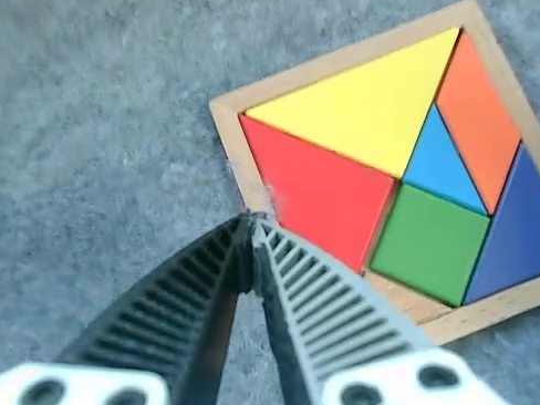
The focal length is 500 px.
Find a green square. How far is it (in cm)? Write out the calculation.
Location: (431, 239)
Edge pixels: (384, 226), (473, 262)
Size in the image = √((473 - 384)² + (262 - 226)²) = 96 px
Real size ≈ 3.5 cm
Depth = focal length × real size / size in the image = 500 × 3.5 / 96 = 18.2 cm
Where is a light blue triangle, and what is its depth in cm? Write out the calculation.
Location: (435, 172)
Edge pixels: (409, 183), (460, 158)
Size in the image = √((460 - 409)² + (183 - 158)²) = 57 px
Real size ≈ 2.2 cm
Depth = focal length × real size / size in the image = 500 × 2.2 / 57 = 19.3 cm
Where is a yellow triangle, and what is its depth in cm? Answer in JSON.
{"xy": [364, 112], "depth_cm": 20.2}
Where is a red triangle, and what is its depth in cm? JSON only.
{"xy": [330, 199], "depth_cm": 19.6}
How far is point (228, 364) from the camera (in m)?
0.194
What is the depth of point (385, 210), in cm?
19.3
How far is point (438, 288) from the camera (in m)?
0.186
